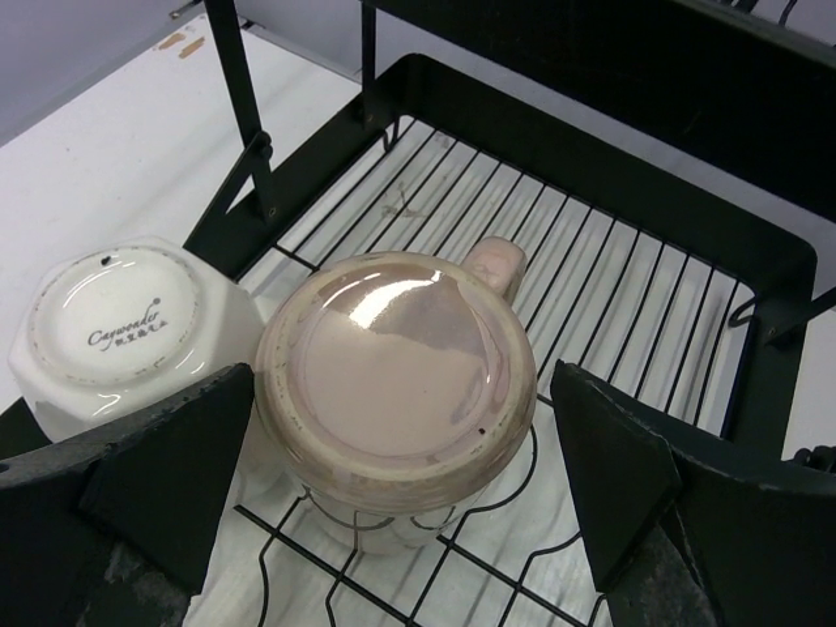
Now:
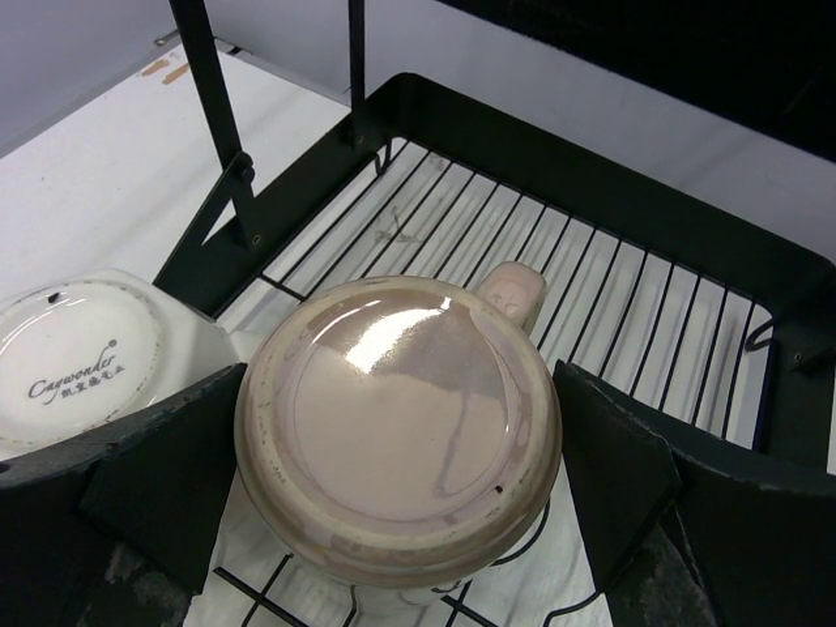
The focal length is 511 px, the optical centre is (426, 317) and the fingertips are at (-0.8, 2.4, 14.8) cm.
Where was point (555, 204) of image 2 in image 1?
[554, 183]
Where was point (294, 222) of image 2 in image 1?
[307, 196]
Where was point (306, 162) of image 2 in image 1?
[319, 140]
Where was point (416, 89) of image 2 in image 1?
[423, 70]
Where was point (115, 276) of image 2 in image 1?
[157, 243]
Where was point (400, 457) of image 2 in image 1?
[400, 403]
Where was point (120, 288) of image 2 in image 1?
[163, 253]
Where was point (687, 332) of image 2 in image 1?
[673, 307]
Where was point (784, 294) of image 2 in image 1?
[767, 274]
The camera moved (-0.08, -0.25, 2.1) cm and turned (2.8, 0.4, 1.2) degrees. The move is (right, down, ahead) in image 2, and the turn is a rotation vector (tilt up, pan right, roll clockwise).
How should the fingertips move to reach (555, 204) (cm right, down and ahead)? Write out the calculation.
Match in image 1: (554, 183)
Lens distortion: small
Without the rotation = (554, 183) rotated by (-2.8, -0.4, -1.2) degrees = (546, 207)
Parallax in x = 546 - 555 = -9 px, too small to triangulate
Depth ≈ 33.6 cm
Right of the camera = (x - centre x) * depth / focal length = (555 - 426) * 33.6 / 511 = 8.5 cm
Down from the camera = (y - centre y) * depth / focal length = (204 - 317) * 33.6 / 511 = -7.4 cm
Offset = (right, down, depth) - fingertips = (8.5, -7.4, 33.6) - (-0.8, 2.4, 14.8) = (9.3, -9.8, 18.8) cm
Is that point where the fingertips would close? no
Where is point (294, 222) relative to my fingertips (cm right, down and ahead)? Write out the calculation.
Match in image 1: (307, 196)
Lens distortion: small
Without the rotation = (307, 196) rotated by (-2.8, -0.4, -1.2) degrees = (302, 224)
Parallax in x = 302 - 294 = 8 px, too small to triangulate
Depth ≈ 29.3 cm
Right of the camera = (x - centre x) * depth / focal length = (294 - 426) * 29.3 / 511 = -7.6 cm
Down from the camera = (y - centre y) * depth / focal length = (222 - 317) * 29.3 / 511 = -5.4 cm
Offset = (right, down, depth) - fingertips = (-7.6, -5.4, 29.3) - (-0.8, 2.4, 14.8) = (-6.8, -7.8, 14.5) cm
Is that point where the fingertips would close? no
